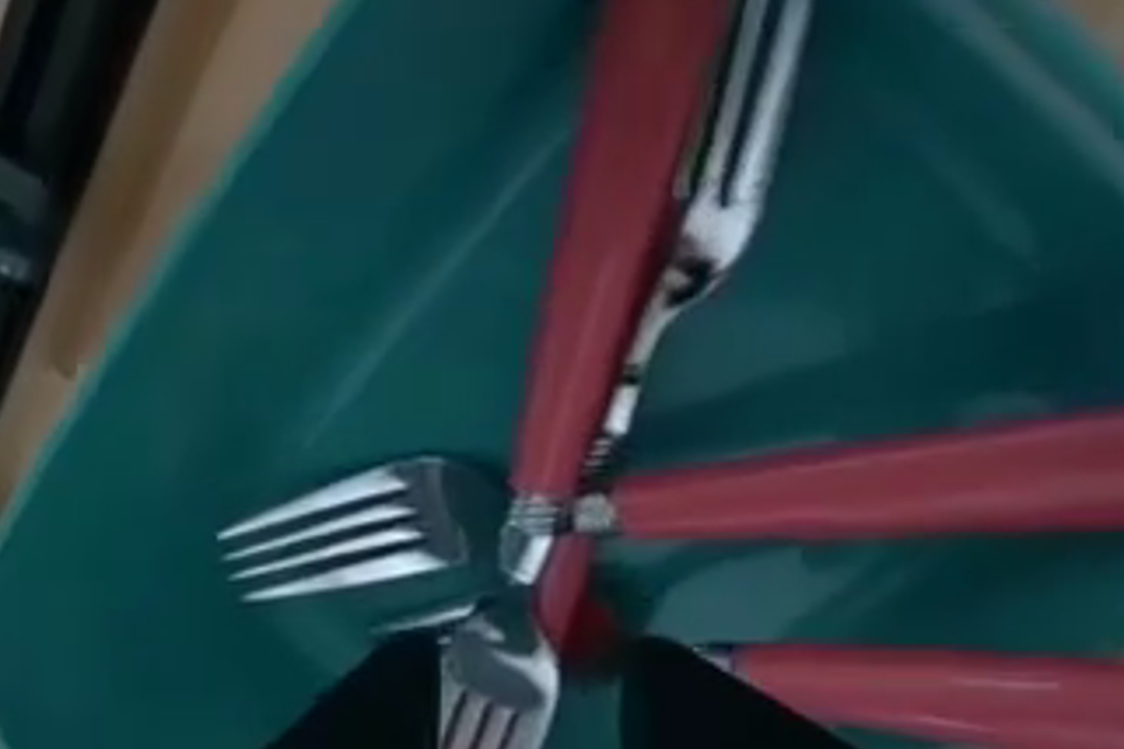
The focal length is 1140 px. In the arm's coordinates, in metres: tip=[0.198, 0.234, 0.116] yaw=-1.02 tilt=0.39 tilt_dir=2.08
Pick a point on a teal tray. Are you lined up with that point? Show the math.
Teal tray: at (1013, 264)
Spot straight below the gripper: (755, 400)
Offset right in the picture ~ 0.042 m
Offset up in the picture ~ 0.029 m
Picture right, in the arm's axes = (cos(yaw), sin(yaw)) = (cos(-1.02), sin(-1.02)) = (0.523, -0.852)
Picture up, in the arm's axes = (-sin(yaw), cos(yaw)) = (0.852, 0.523)
Move = offset right * picture right + offset up * picture up = 0.042 * (0.523, -0.852) + 0.029 * (0.852, 0.523) = (0.047, -0.021) m
Target = tip + move = (0.198, 0.234) + (0.047, -0.021) = (0.245, 0.213) m
Distance to move = sqrt(0.047**2 + (-0.021)**2) = 0.051 m
Lined up (within 0.02 m)? 0.051 >= 0.02, so no
